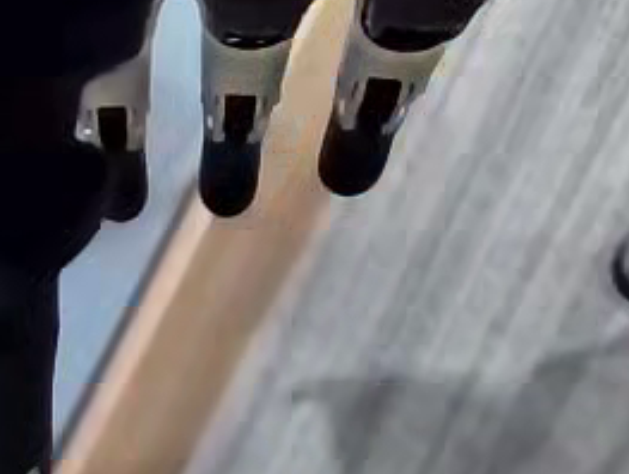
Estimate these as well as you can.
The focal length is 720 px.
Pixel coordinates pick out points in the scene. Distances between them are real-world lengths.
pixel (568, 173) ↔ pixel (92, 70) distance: 591mm
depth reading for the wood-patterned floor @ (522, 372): 584mm
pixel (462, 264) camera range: 610mm
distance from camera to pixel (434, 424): 584mm
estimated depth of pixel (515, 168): 621mm
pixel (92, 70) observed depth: 57mm
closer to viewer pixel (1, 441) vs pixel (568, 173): Pixel (1, 441)
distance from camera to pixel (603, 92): 624mm
